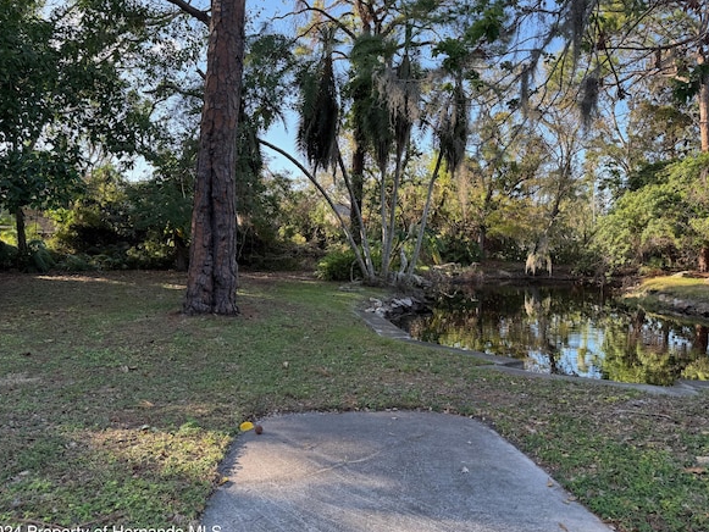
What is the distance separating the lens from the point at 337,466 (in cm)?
279

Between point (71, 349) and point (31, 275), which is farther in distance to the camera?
point (31, 275)

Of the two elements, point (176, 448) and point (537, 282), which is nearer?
point (176, 448)

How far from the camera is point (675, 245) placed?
683 inches

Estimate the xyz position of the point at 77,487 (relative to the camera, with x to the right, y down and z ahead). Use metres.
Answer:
(-1.35, 1.08, 2.41)

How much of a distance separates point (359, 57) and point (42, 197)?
22.8 ft

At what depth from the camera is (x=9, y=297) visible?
8277 millimetres

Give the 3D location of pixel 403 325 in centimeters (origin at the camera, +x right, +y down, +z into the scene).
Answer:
(104, 125, 1032)

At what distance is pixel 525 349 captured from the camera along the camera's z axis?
830cm

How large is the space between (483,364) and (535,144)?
20.4 m

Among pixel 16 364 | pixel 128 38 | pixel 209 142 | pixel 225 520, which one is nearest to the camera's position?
pixel 225 520

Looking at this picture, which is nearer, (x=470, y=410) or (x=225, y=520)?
(x=225, y=520)

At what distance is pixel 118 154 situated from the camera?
31.3 feet

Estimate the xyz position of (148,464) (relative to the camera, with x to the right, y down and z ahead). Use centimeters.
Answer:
(-112, 108, 268)

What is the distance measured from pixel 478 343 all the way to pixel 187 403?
19.9 ft

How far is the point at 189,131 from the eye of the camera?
12194 millimetres

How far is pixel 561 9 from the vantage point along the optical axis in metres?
4.27

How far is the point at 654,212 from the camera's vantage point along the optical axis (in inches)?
643

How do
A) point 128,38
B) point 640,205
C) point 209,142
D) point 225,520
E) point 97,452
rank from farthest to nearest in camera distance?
point 640,205 > point 128,38 > point 209,142 > point 97,452 > point 225,520

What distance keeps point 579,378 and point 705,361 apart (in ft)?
13.1

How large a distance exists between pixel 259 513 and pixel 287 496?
19 cm

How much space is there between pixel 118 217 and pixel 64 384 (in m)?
11.9

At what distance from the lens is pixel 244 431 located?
129 inches
